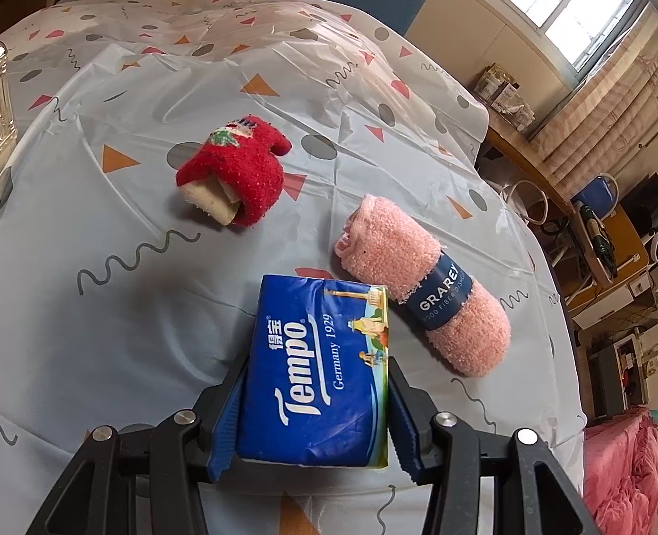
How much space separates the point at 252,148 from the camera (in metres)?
0.121

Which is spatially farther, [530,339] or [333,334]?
[530,339]

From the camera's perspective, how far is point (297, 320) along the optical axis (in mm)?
102

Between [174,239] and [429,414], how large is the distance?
134 millimetres

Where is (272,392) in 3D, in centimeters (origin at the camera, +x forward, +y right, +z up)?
(8.7, -1.8, -4.1)

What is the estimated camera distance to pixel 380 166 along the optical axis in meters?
0.238

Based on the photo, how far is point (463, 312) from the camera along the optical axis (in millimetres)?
142

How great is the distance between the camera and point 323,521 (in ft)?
0.285

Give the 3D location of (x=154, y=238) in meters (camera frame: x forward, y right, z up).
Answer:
(0.125, -0.087, 0.016)

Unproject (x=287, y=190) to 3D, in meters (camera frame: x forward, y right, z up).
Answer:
(0.179, -0.026, 0.049)

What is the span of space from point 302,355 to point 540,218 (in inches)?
36.96

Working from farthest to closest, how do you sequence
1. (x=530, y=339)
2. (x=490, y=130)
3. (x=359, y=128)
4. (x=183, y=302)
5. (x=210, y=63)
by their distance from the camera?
(x=490, y=130) → (x=359, y=128) → (x=530, y=339) → (x=210, y=63) → (x=183, y=302)

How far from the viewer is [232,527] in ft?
0.238

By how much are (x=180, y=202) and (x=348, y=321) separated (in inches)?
4.39

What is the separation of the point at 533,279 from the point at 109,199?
0.387 meters

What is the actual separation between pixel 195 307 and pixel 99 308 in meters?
0.046

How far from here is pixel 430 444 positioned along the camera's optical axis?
0.214 ft

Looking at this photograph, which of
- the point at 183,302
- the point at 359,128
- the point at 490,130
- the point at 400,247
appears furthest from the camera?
the point at 490,130

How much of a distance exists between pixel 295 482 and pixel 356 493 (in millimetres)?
29

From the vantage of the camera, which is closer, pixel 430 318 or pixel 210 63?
pixel 430 318

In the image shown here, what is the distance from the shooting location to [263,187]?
4.91 inches

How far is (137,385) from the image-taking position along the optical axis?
0.293 feet

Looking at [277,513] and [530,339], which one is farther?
[530,339]
